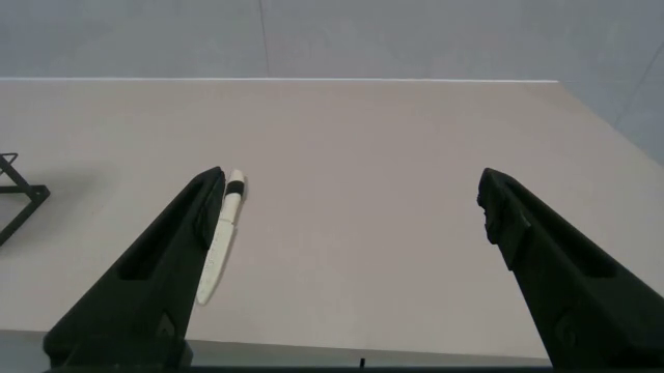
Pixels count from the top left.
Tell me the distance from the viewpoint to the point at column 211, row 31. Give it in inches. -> 27.3 in
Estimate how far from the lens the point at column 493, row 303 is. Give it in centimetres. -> 31.6 cm
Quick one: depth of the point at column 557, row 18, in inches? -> 26.1 in
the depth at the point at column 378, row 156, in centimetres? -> 47.3 cm
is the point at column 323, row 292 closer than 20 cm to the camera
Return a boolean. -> false
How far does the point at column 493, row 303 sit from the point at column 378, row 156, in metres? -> 0.234 m
